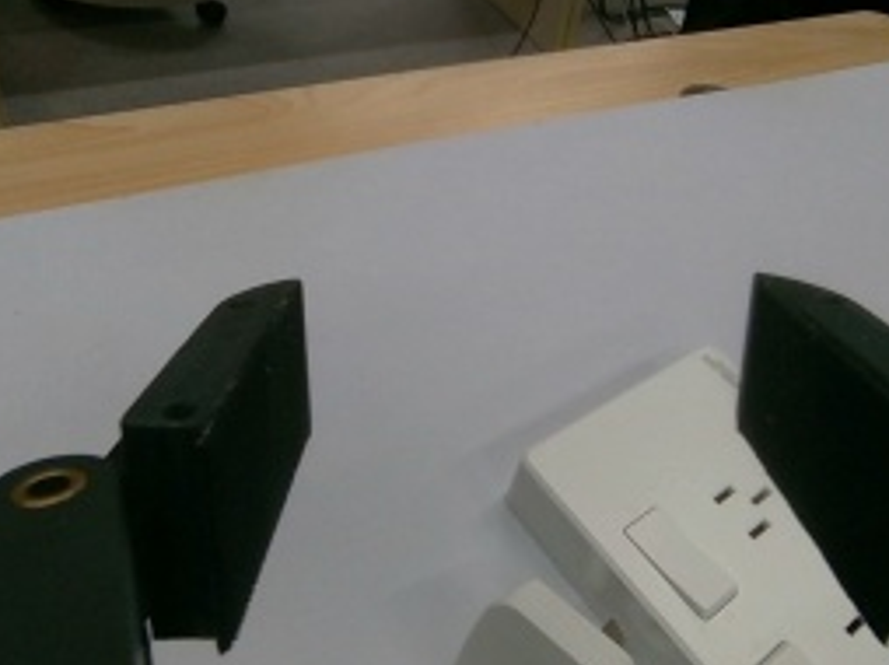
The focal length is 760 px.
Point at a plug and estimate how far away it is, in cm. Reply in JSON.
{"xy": [544, 656], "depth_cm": 16.9}
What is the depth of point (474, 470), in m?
0.24
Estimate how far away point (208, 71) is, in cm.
154.7
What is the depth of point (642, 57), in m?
0.50
